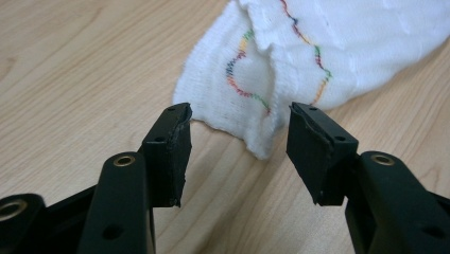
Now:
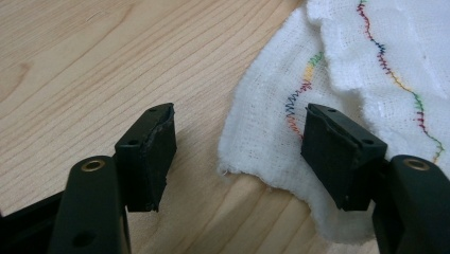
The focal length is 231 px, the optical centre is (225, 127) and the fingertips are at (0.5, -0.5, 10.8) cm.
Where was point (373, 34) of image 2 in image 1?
[289, 12]
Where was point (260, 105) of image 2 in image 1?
[206, 70]
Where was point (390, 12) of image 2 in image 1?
out of view
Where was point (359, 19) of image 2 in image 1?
[278, 2]
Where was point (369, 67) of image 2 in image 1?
[285, 33]
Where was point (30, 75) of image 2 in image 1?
[16, 66]
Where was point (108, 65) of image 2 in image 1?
[83, 53]
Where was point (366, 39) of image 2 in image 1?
[284, 16]
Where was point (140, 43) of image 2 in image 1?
[109, 36]
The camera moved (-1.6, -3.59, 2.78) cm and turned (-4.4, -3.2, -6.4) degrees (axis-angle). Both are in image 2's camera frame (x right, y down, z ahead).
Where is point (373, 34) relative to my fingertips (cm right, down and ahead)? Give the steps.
Match in image 1: (289, 12)
Lens distortion: small
Corrected for the turn = (289, 12) rotated by (4.4, 3.2, 6.4) degrees = (320, -4)
Disparity in x = 320 - 373 = -53 px
Pixels from centre = 320 - 225 = 95 px
Depth = (focal length × move right - pixels from centre × move ahead) / disparity = (231 × (-1.6) - 95 × 2.78) / (-53) = (-369.6 - 264.1) / (-53) = -633.7 / (-53) = 12.0 cm
Right of the camera = (x - centre x) × depth / focal length = (373 - 225) × 12.0 / 231 = 7.7 cm
Down from the camera = (y - centre y) × depth / focal length = (34 - 127) × 12.0 / 231 = -4.8 cm
Offset = (right, down, depth) - fingertips = (7.7, -4.8, 12.0) - (0.5, -0.5, 10.8) = (7.2, -4.3, 1.2) cm
Between the fingers? no
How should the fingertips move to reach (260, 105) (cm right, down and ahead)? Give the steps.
Match in image 1: (206, 70)
Lens distortion: small
Corrected for the turn = (206, 70) rotated by (4.4, 3.2, 6.4) degrees = (226, 50)
Disparity in y = 50 - 105 = -55 px
Pixels from centre = 50 - 127 = -77 px
Depth = (focal length × move down - pixels from centre × move ahead) / disparity = (231 × (-3.59) - (-77) × 2.78) / (-55) = (-829.29 - (-214.06)) / (-55) = -615.23 / (-55) = 11.2 cm
Right of the camera = (x - centre x) × depth / focal length = (260 - 225) × 11.2 / 231 = 1.7 cm
Down from the camera = (y - centre y) × depth / focal length = (105 - 127) × 11.2 / 231 = -1.1 cm
Offset = (right, down, depth) - fingertips = (1.7, -1.1, 11.2) - (0.5, -0.5, 10.8) = (1.2, -0.6, 0.4) cm
Between the fingers? maybe
